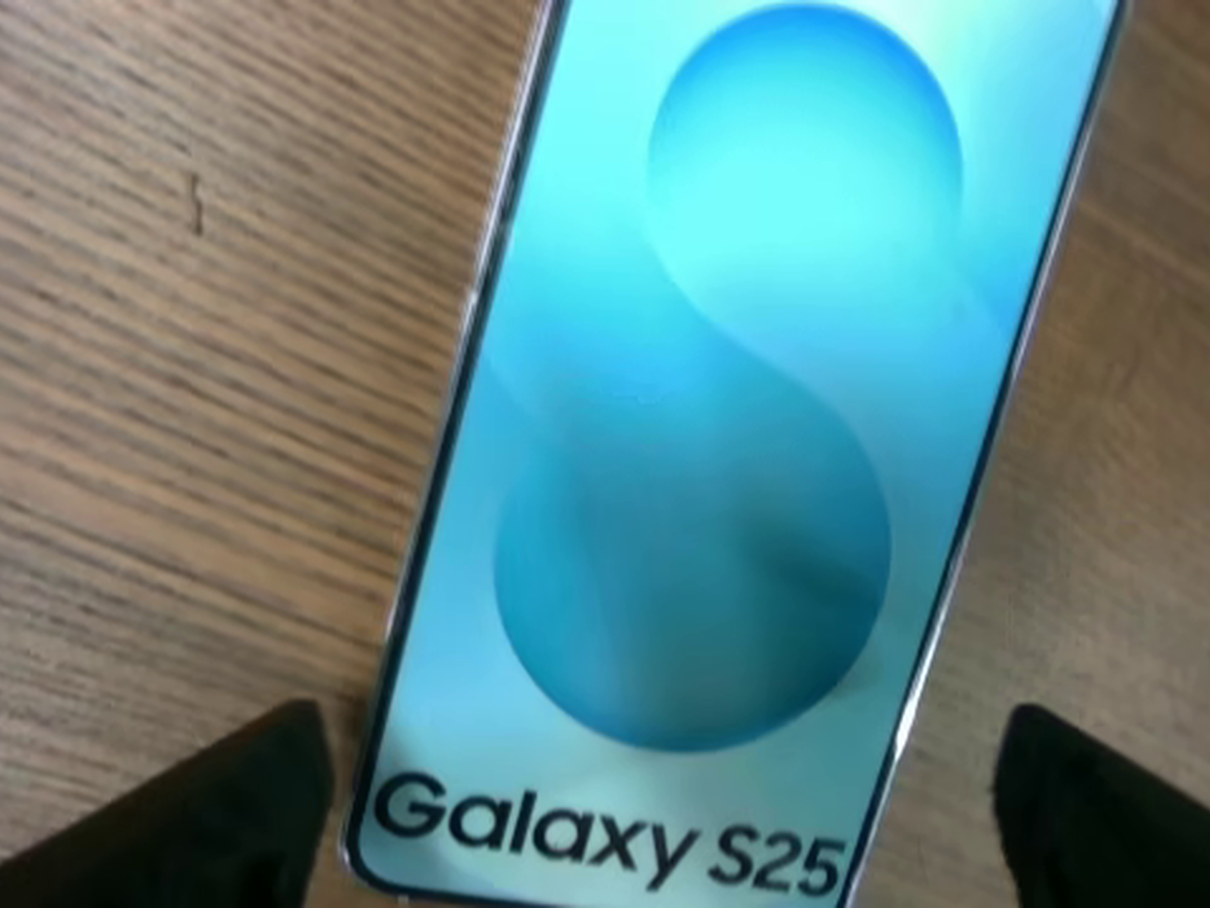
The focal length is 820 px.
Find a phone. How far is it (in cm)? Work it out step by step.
Position in the image: (790, 167)
Endpoints: (456, 373), (973, 500)
Apparent size = √((973 - 456)² + (500 - 373)²) = 532 px
True size ≈ 7.1 cm
Distance = focal length · true size / apparent size = 820 · 7.1 / 532 = 10.9 cm
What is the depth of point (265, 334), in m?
0.097
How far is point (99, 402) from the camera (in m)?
0.095
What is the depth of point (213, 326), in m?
0.096
